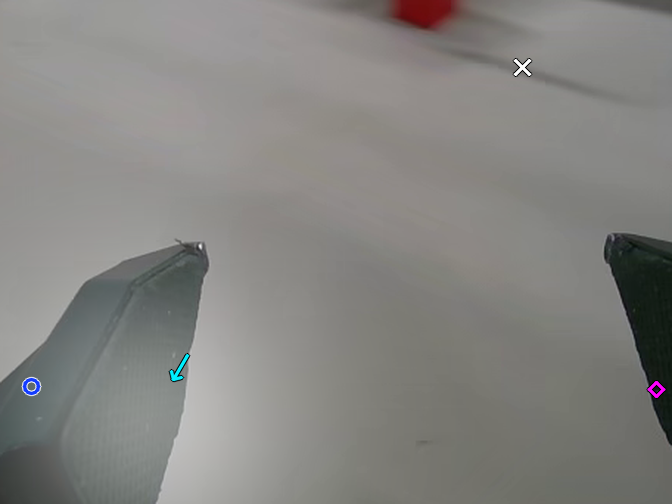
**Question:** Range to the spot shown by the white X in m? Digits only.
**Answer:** 0.299

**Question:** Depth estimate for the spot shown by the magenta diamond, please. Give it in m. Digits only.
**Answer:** 0.087

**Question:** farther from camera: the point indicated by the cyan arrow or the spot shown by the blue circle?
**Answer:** point indicated by the cyan arrow

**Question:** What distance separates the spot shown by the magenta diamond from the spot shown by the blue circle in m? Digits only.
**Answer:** 0.085

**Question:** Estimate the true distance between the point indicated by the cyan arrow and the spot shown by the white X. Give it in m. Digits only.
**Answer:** 0.271

